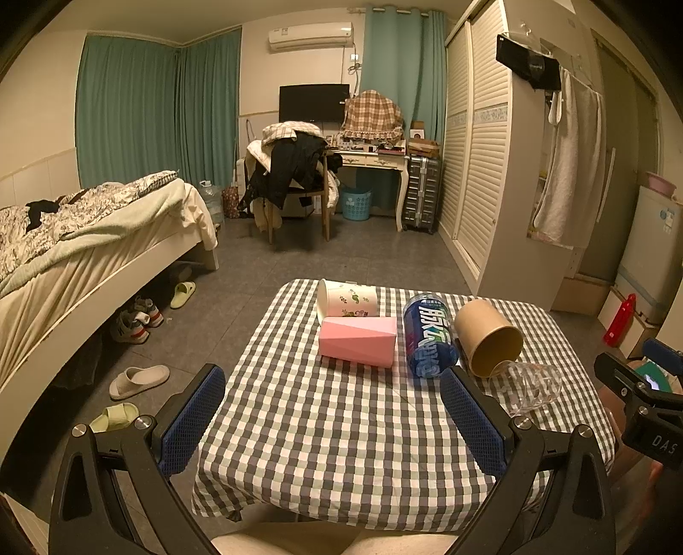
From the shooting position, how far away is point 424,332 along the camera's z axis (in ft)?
1.002

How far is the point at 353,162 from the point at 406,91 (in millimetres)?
1022

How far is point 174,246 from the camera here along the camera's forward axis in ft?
3.936

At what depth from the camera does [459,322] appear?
13.83 inches

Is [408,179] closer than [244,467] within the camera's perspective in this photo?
No

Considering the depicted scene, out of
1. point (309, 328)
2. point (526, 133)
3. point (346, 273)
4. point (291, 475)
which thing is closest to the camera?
point (291, 475)

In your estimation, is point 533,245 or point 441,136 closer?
point 533,245

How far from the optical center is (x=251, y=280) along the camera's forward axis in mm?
1552

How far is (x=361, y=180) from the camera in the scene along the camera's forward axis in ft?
8.352

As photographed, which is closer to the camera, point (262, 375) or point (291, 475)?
point (291, 475)

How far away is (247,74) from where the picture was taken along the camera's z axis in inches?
83.67

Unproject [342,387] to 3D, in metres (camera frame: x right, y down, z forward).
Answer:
(0.012, 0.117, 0.310)

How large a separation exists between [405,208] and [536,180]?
1.405 m

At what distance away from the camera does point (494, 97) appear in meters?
1.050

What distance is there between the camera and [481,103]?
4.056ft

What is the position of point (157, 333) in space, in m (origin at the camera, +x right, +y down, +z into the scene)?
(-0.873, 0.206, 1.092)

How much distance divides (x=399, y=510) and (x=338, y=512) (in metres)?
0.058

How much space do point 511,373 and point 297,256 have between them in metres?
1.651

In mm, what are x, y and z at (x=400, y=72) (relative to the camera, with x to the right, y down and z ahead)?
(677, -2194, 1882)

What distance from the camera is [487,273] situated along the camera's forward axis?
1.268 metres

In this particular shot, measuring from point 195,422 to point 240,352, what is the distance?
105.5 cm

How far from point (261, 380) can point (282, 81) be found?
3.030 m

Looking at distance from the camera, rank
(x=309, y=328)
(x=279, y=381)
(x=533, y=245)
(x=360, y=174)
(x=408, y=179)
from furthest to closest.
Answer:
(x=360, y=174) > (x=408, y=179) > (x=533, y=245) > (x=309, y=328) > (x=279, y=381)
